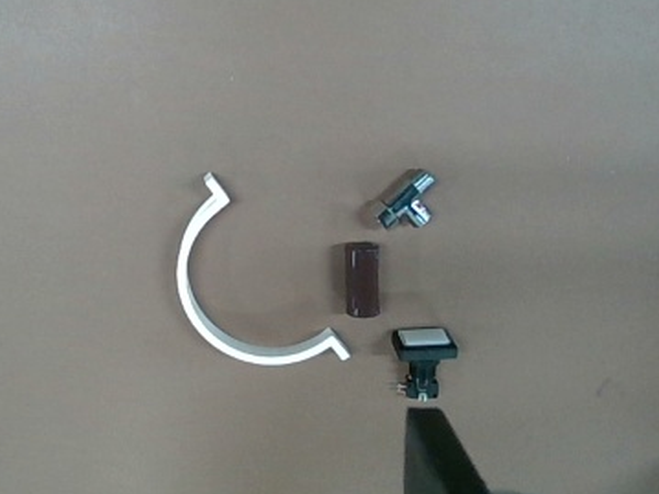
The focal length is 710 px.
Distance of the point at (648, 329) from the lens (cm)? 69.5 cm
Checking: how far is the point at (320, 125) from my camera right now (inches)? 23.8 in
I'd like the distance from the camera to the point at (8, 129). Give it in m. 0.567 m
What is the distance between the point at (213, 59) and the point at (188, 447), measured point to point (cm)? 35.0 cm
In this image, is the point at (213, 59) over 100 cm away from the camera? no
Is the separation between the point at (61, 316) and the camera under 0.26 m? no
